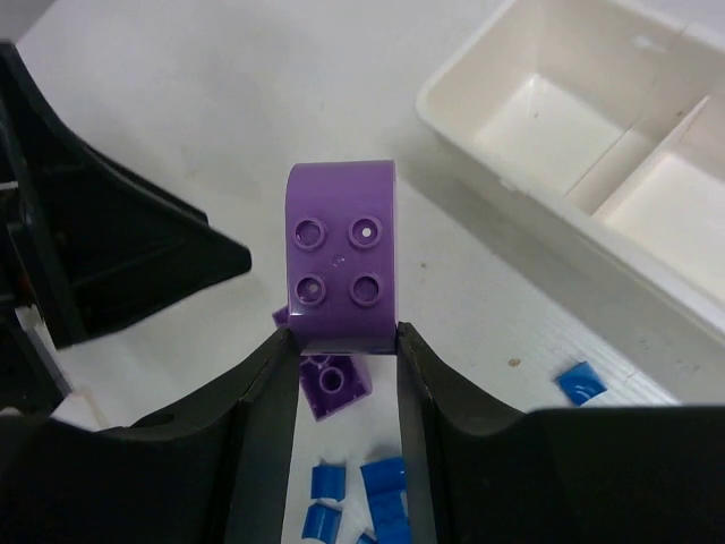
What's the distance from my viewpoint to the white tray near x=510, y=187? [millimetres] Just the number.
=> 196
How far is it from pixel x=690, y=291 over to pixel x=668, y=278? [millimetres] Just the number.
=> 8
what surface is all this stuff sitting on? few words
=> a white, slightly dirty tabletop
how far away is the curved purple brick near x=341, y=255 from the white tray near x=510, y=187
[millimetres] Just the number.
=> 100
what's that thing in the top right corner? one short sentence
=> It's a white plastic tray with a divider.
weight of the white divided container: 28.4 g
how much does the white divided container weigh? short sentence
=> The white divided container weighs 28.4 g.
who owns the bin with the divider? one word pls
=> Unknown
Check whether the distance from the camera to the curved purple brick near x=341, y=255 is below 78 mm. Return a boolean.
=> False
